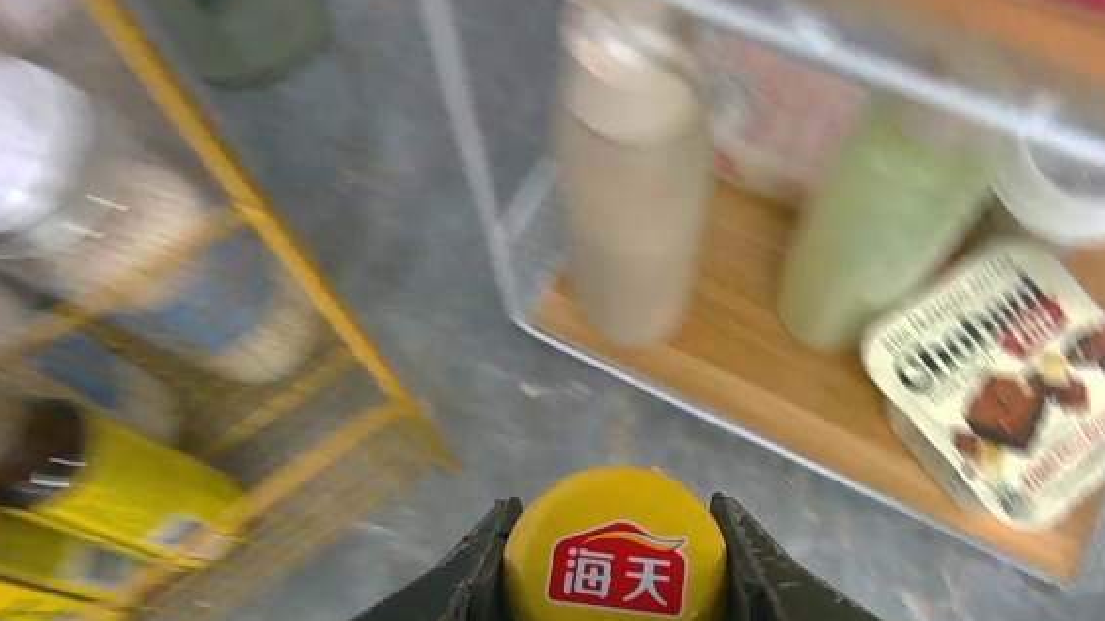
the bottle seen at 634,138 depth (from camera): 10 inches
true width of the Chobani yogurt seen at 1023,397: 4 inches
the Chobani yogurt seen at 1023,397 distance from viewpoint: 13 inches
